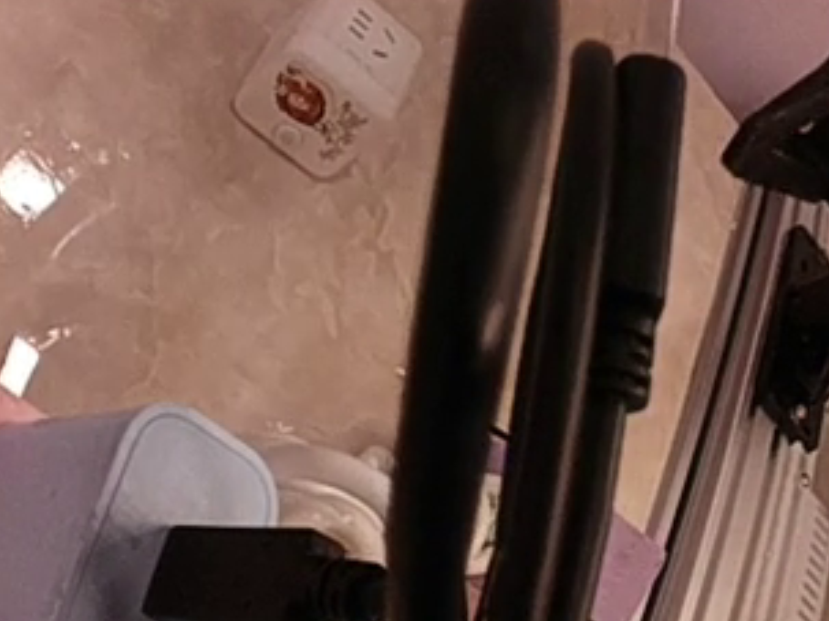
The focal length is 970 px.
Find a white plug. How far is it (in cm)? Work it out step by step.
Location: (326, 80)
Opposite edges: (272, 143), (390, 14)
Size in the image = sqrt((390 - 272)**2 + (143 - 14)**2) = 175 px
Actual size ~ 7.7 cm
Distance from the camera = focal length * actual size / size in the image = 970 * 7.7 / 175 = 42.7 cm
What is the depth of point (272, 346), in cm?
38.1
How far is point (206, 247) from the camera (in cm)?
37.9
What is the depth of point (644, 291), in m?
0.077
